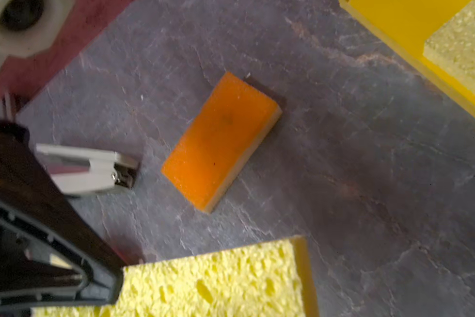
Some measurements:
longest side of the orange sponge at x=238, y=115:
114 millimeters
sensor-to-orange sponge at x=238, y=115 distance:
305 millimeters
